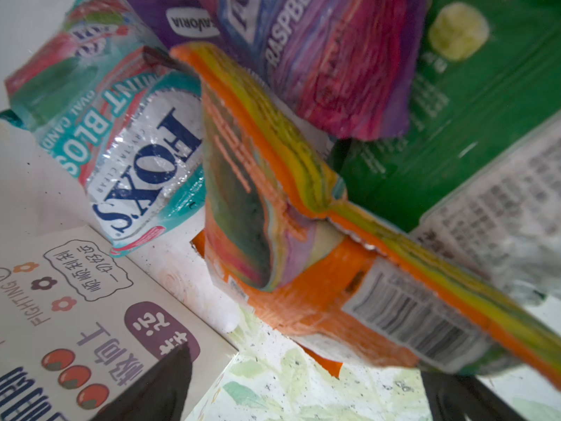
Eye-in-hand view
Prompt: So to get the crinkly plastic snacks at (147,146) to the slippery orange packet at (304,292), are we moving it closer to the camera or farther from the camera?
[1] farther
[2] closer
Response: 2

Prompt: The crinkly plastic snacks at (147,146) stays still: does the gripper need to go right to line up with it?
[1] No
[2] Yes
Response: 1

Prompt: To drag the slippery orange packet at (304,292) across to the crinkly plastic snacks at (147,146), does it go up or down in the image?
[1] down
[2] up
Response: 2

Prompt: In the frame, is the slippery orange packet at (304,292) to the right or to the left of the crinkly plastic snacks at (147,146)?
[1] left
[2] right
Response: 2

